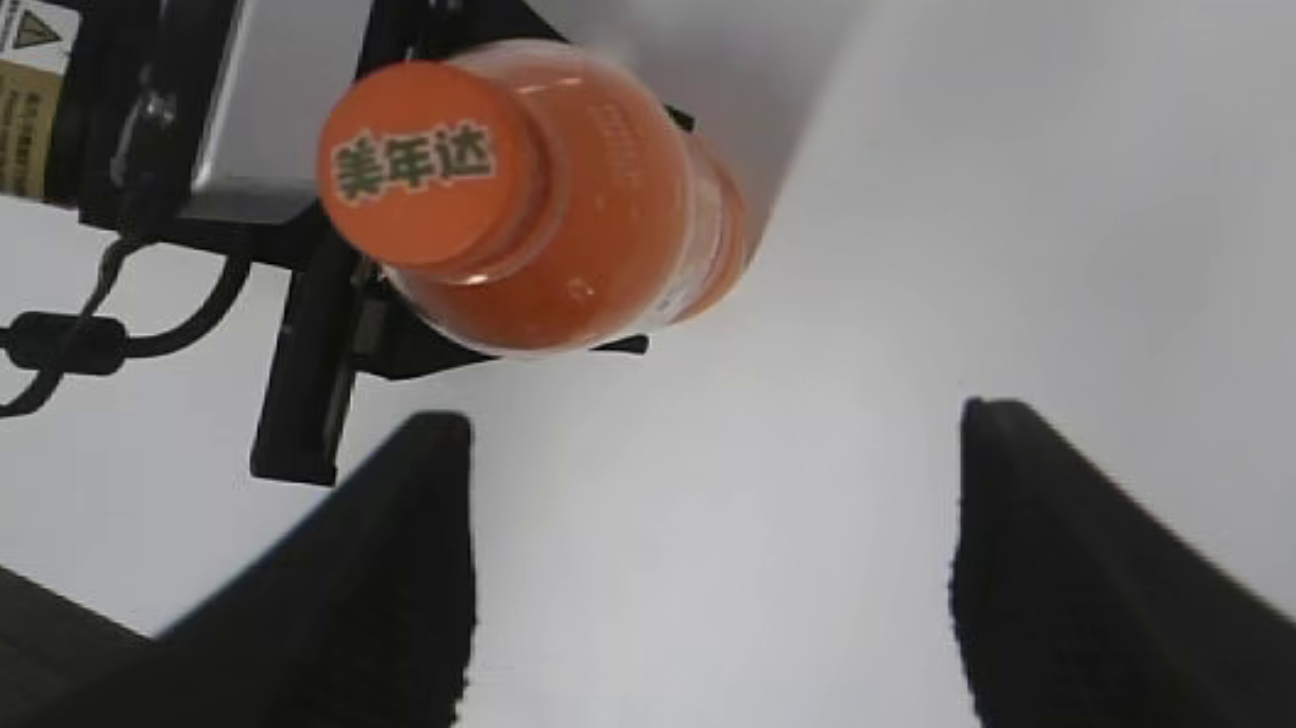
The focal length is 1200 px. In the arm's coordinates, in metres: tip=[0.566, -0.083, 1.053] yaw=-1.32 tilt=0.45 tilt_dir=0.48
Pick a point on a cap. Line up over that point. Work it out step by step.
Cap: pixel (425, 165)
Going straight down, the gripper lands at: (793, 334)
Offset right in the picture: about -0.043 m
Offset up in the picture: about 0.038 m
Picture right, in the arm's axes = (cos(yaw), sin(yaw)) = (cos(-1.32), sin(-1.32)) = (0.248, -0.969)
Picture up, in the arm's axes = (-sin(yaw), cos(yaw)) = (0.969, 0.248)
Move = offset right * picture right + offset up * picture up = -0.043 * (0.248, -0.969) + 0.038 * (0.969, 0.248) = (0.026, 0.051) m
Goal = tip + move = (0.566, -0.083) + (0.026, 0.051) = (0.592, -0.032) m
Distance to move = sqrt(0.026^2 + 0.051^2) = 0.057 m
Already lined up (within 0.02 m)? 0.057 >= 0.02, so no
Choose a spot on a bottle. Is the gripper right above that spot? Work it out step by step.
Bottle: pixel (518, 182)
Going straight down, the gripper lands at: (793, 334)
Offset right in the picture: about -0.031 m
Offset up in the picture: about 0.036 m
Picture right, in the arm's axes = (cos(yaw), sin(yaw)) = (cos(-1.32), sin(-1.32)) = (0.248, -0.969)
Picture up, in the arm's axes = (-sin(yaw), cos(yaw)) = (0.969, 0.248)
Move = offset right * picture right + offset up * picture up = -0.031 * (0.248, -0.969) + 0.036 * (0.969, 0.248) = (0.027, 0.039) m
Goal = tip + move = (0.566, -0.083) + (0.027, 0.039) = (0.593, -0.044) m
Distance to move = sqrt(0.027^2 + 0.039^2) = 0.047 m
Lined up (within 0.02 m)? 0.047 >= 0.02, so no
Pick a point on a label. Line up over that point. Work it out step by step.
Label: pixel (33, 35)
Going straight down, the gripper lands at: (793, 334)
Offset right in the picture: about -0.155 m
Offset up in the picture: about 0.073 m
Picture right, in the arm's axes = (cos(yaw), sin(yaw)) = (cos(-1.32), sin(-1.32)) = (0.248, -0.969)
Picture up, in the arm's axes = (-sin(yaw), cos(yaw)) = (0.969, 0.248)
Move = offset right * picture right + offset up * picture up = -0.155 * (0.248, -0.969) + 0.073 * (0.969, 0.248) = (0.032, 0.168) m
Goal = tip + move = (0.566, -0.083) + (0.032, 0.168) = (0.598, 0.085) m
Distance to move = sqrt(0.032^2 + 0.168^2) = 0.171 m
Already lined up (within 0.02 m)? 0.171 >= 0.02, so no
